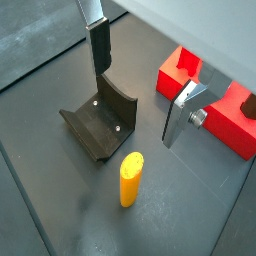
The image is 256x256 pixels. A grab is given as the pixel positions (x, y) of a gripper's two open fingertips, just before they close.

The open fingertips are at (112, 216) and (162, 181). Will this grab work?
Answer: No

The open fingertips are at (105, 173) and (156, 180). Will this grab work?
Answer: Yes

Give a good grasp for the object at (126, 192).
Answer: [[116, 169], [146, 186]]

